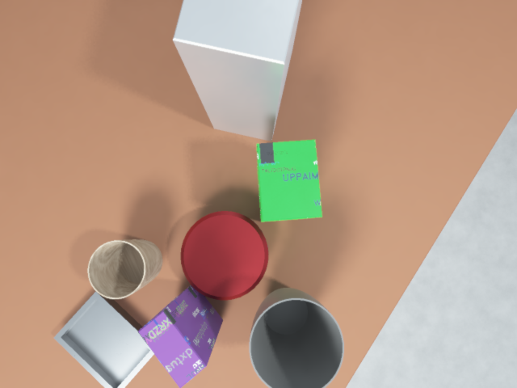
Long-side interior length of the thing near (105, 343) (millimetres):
75
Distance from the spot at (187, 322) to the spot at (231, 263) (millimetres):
70
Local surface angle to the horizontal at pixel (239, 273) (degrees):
0
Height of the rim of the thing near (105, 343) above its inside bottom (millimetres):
9
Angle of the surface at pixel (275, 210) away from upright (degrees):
90
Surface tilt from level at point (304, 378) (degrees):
87
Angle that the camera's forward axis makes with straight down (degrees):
5
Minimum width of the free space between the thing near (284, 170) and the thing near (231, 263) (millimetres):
5
